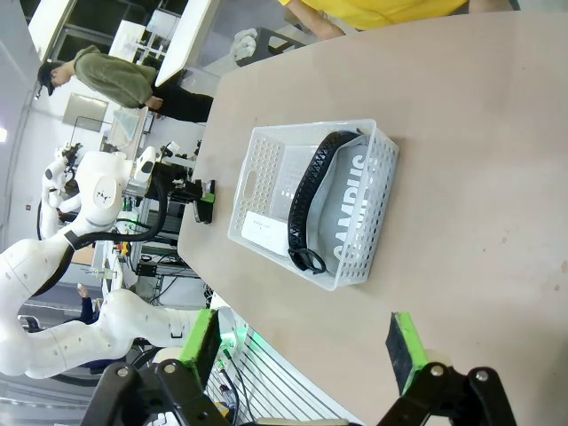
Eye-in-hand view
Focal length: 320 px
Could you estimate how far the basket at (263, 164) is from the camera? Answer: around 59.8 cm
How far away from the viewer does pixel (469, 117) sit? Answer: around 33.1 cm
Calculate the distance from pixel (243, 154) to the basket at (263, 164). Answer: around 16.4 cm
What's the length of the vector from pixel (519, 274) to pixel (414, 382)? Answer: around 26.7 cm
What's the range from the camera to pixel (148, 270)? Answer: around 219.3 cm
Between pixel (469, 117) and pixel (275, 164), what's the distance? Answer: around 37.2 cm
